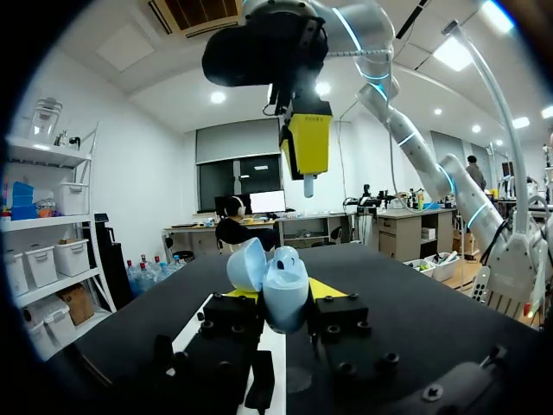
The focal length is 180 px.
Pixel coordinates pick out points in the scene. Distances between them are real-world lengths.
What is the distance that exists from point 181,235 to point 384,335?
3.181 metres

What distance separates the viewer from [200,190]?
315.3 centimetres

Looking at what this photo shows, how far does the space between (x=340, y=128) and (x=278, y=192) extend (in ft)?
5.393

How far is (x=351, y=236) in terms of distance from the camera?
238.7cm

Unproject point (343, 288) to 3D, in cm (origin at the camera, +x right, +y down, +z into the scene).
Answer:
(12.4, 16.4, 34.7)

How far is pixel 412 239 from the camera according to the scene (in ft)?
4.797

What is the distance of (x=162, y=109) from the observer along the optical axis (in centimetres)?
189.4

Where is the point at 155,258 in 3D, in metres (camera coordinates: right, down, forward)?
(-1.393, 0.518, 1.559)

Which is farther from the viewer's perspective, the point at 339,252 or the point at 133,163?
the point at 133,163

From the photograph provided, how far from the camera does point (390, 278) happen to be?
34.3 cm

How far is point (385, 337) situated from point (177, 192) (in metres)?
3.356

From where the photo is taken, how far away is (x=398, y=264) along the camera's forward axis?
40.4cm

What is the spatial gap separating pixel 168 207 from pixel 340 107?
3.234 meters

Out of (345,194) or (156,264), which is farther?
(345,194)

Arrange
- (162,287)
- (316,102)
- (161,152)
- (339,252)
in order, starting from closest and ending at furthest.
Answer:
(316,102) < (162,287) < (339,252) < (161,152)

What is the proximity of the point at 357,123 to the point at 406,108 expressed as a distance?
98.1 cm

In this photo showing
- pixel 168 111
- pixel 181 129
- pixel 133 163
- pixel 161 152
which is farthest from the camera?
pixel 181 129

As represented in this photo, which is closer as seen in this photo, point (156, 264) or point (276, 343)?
point (276, 343)

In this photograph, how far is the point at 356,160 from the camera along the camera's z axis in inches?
116.83

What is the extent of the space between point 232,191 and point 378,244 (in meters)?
2.506

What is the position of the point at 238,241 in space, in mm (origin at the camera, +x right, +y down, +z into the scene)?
(-426, 284, 1638)

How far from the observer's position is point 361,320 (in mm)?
66

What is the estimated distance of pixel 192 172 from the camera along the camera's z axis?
3.025 metres
